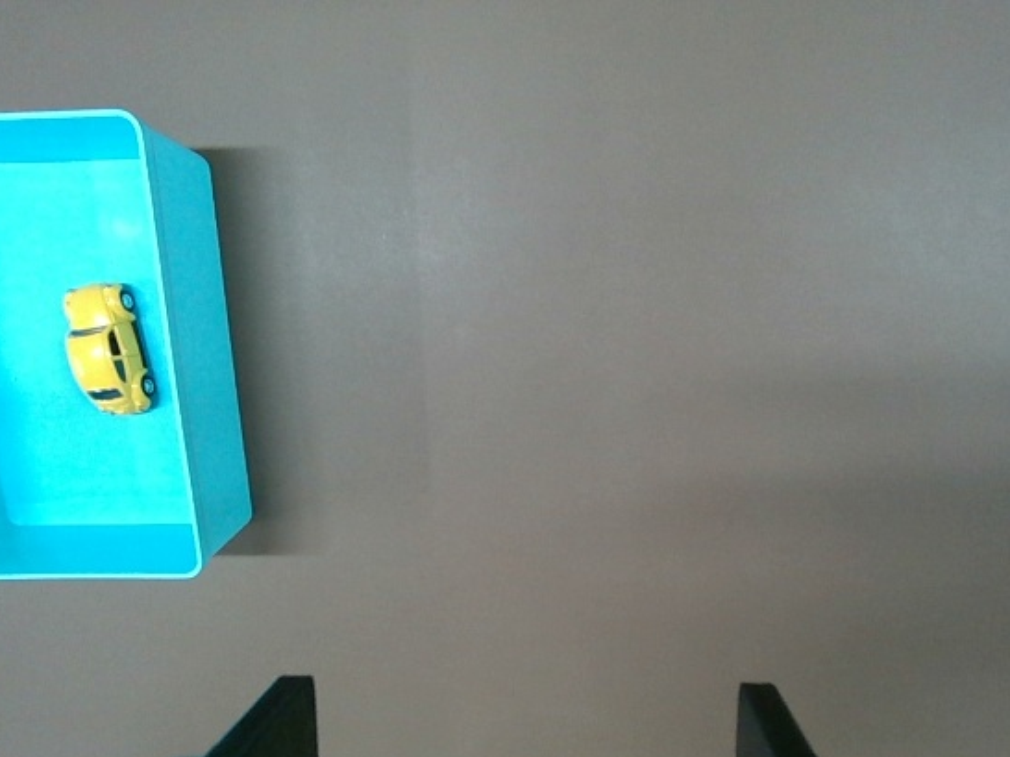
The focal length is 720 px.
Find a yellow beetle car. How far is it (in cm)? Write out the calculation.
Position in the image: (106, 356)
Opposite edges: (91, 286), (121, 413)
Size in pixels = √((121 − 91)² + (413 − 286)²) = 130 px
Physical size ≈ 10.2 cm
Distance from the camera = focal length × physical size ÷ size in pixels = 720 × 10.2 ÷ 130 = 56.5 cm
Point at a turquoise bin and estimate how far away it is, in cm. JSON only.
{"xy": [89, 198], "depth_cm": 56.7}
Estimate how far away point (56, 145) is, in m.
0.515
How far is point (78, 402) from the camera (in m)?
0.603
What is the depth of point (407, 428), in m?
0.595
